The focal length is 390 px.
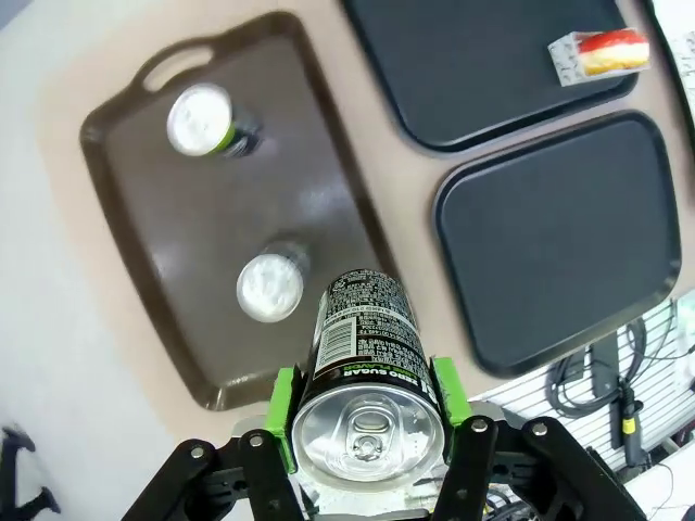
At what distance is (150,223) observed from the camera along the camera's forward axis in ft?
1.33

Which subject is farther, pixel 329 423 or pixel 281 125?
pixel 281 125

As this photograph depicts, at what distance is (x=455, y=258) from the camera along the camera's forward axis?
425mm

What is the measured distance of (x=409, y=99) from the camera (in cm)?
37.6

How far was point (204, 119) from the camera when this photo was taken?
26.9 centimetres

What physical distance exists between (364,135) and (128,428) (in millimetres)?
523

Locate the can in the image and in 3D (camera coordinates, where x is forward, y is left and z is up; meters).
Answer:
(365, 337), at (0.139, -0.004, -0.020)

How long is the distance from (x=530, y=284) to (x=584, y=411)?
0.43m

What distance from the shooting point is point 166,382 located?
0.47 m

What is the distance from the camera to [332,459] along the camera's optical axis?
123mm

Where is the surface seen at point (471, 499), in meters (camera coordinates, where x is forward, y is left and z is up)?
(0.077, -0.027, -0.050)

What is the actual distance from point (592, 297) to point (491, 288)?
0.488ft

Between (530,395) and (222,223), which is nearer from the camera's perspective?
(222,223)

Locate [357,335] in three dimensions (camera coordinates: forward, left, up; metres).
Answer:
(0.141, -0.001, -0.020)

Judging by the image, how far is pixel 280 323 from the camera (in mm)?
443

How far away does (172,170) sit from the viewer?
39.1cm

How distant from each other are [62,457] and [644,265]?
39.68 inches

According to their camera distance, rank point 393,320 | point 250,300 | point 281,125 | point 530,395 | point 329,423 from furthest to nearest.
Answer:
point 530,395 → point 281,125 → point 250,300 → point 393,320 → point 329,423
